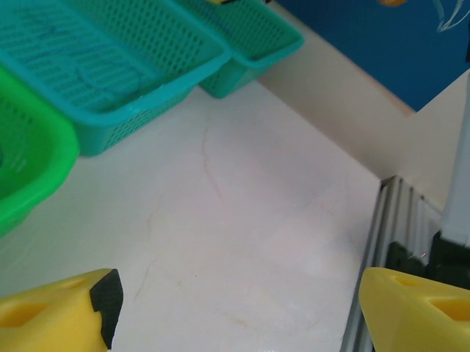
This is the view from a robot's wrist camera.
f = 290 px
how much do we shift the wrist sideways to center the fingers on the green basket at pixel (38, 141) Roughly 166 millimeters to the left.
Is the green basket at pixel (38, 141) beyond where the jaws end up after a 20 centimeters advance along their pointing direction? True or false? false
